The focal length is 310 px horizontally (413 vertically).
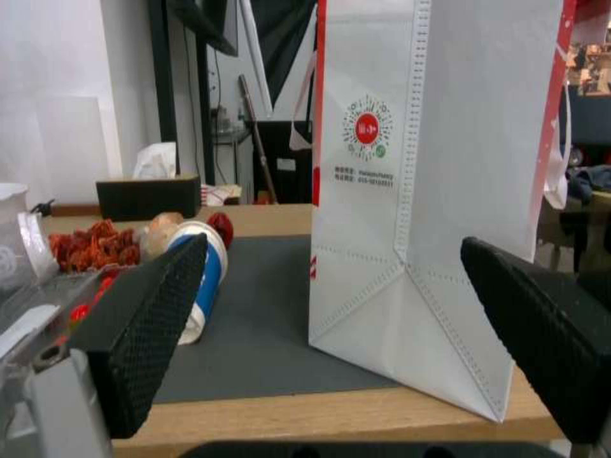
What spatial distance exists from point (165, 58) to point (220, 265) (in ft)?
2.253

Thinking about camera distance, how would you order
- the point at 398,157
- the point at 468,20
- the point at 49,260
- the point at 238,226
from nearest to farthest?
the point at 468,20
the point at 398,157
the point at 49,260
the point at 238,226

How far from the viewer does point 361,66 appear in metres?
0.268

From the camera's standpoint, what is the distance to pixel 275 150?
2784 mm

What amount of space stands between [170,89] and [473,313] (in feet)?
3.118

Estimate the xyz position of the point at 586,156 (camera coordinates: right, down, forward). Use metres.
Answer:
(1.062, -0.218, 1.148)

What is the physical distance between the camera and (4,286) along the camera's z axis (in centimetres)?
44.7

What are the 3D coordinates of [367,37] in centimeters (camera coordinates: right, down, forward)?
(5.3, -12.5, 26.2)

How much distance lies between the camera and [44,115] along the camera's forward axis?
2.530ft

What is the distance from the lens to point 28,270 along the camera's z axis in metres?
0.451

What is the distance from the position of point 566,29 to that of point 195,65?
51.78 inches

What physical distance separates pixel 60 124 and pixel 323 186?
0.793m

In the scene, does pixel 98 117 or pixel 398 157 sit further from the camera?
pixel 98 117

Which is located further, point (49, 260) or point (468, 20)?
point (49, 260)

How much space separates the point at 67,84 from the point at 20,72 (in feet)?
0.356

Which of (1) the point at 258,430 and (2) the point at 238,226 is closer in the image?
(1) the point at 258,430

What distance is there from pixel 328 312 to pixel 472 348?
0.137 m

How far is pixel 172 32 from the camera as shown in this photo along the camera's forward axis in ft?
3.322

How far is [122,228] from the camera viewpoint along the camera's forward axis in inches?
28.80

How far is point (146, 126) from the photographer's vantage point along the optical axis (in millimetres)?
942

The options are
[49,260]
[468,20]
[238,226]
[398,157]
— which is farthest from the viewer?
[238,226]

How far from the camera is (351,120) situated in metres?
0.280

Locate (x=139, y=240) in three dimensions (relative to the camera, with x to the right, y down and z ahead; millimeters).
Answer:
(-314, 11, 579)
